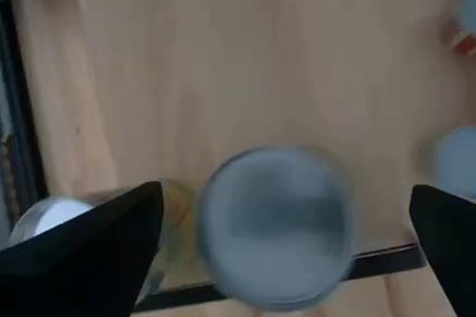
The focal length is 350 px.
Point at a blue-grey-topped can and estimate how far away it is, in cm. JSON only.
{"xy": [277, 227], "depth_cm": 14.3}
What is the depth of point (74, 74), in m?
0.453
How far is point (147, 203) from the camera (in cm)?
9.0
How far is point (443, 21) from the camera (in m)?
0.351
